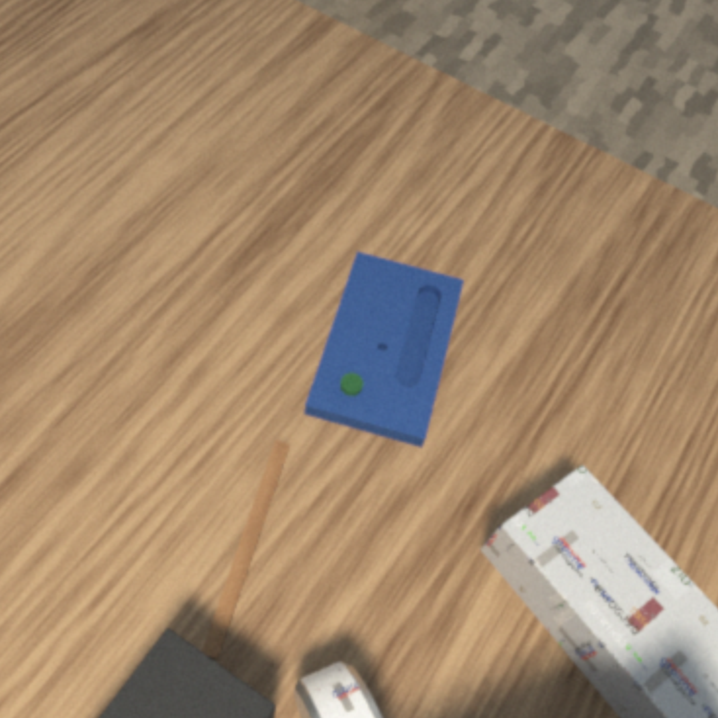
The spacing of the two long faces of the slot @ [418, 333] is 1.9 cm.
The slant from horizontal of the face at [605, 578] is 0°.
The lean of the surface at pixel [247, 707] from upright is 90°.
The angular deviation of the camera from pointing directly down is 33°.
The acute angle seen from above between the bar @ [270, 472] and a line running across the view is 76°.
